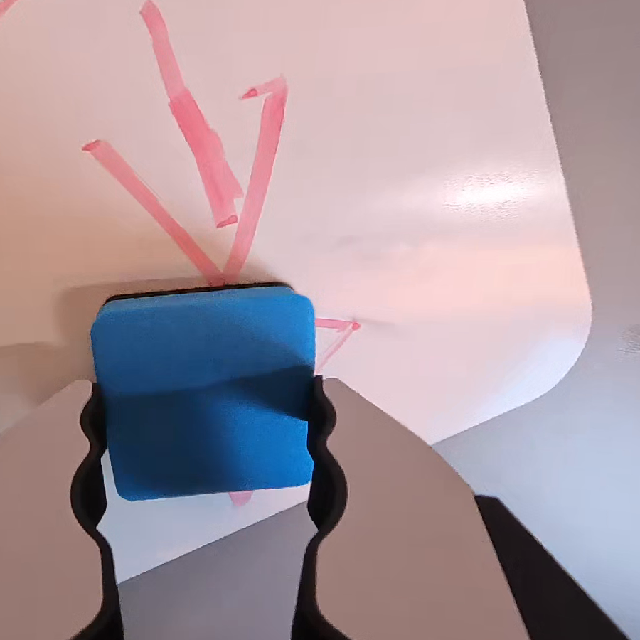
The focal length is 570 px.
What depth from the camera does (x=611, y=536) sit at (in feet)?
0.639

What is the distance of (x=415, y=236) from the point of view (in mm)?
155

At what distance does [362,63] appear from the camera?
0.469ft

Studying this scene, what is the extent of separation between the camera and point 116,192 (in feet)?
0.447

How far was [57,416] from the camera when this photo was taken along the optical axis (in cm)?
10.2

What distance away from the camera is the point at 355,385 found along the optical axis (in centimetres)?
16.2

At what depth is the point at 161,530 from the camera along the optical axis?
0.525 feet
